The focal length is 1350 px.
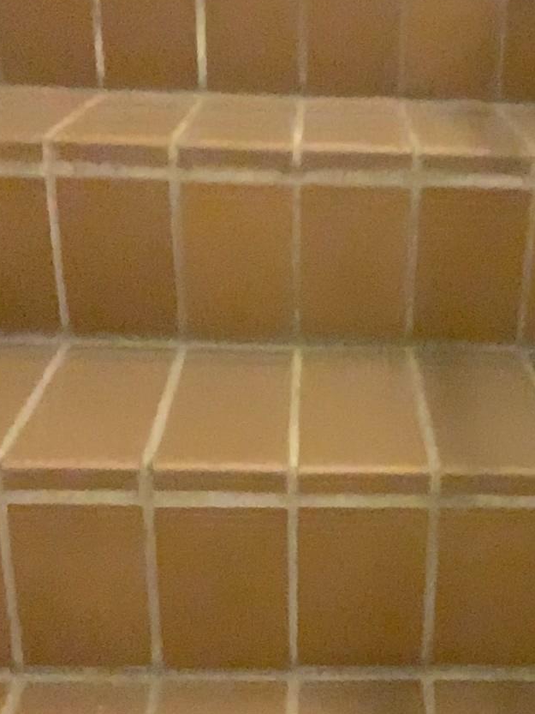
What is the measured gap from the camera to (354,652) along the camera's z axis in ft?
3.43

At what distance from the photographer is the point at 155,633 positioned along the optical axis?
3.40 ft

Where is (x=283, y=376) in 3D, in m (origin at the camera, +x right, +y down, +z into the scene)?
(0.01, 0.02, 1.15)

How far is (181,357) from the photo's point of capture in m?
1.20

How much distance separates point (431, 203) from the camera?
118cm

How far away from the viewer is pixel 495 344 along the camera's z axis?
1.22 m

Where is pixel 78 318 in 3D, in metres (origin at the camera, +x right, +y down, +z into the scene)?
(-0.17, -0.03, 1.24)

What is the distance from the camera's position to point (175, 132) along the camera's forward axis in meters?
1.18

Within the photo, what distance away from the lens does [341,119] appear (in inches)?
48.2

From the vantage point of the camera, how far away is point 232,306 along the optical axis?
1.22 metres

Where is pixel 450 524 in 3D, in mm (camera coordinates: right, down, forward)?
(135, 124, 990)

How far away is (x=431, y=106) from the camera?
1.30m
